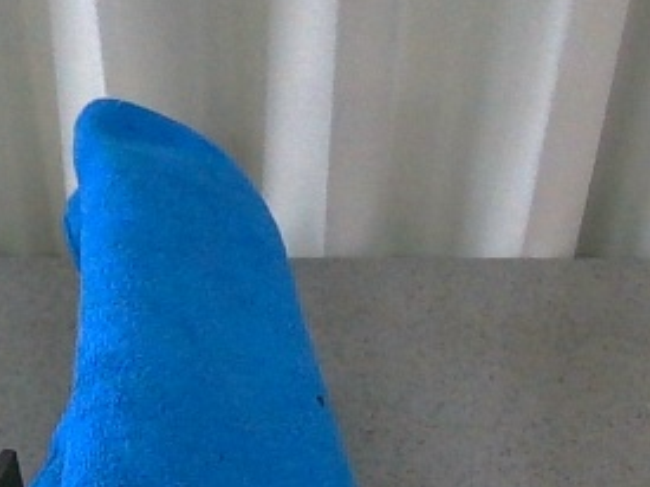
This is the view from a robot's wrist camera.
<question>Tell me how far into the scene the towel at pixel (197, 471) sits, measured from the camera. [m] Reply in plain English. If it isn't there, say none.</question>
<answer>The towel at pixel (197, 471) sits 0.318 m from the camera.</answer>
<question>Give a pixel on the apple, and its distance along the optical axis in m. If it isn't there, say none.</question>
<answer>none</answer>
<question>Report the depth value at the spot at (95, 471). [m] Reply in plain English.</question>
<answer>The spot at (95, 471) appears at a camera distance of 0.305 m.</answer>
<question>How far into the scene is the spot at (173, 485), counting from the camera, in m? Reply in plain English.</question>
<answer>The camera sees the spot at (173, 485) at a depth of 0.308 m.</answer>
